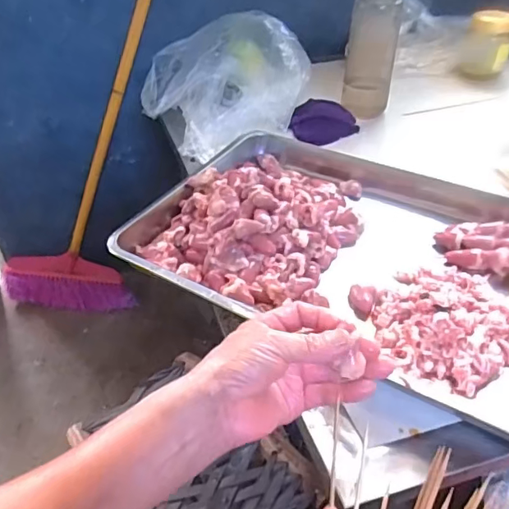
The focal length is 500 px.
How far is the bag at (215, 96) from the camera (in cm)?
78.9
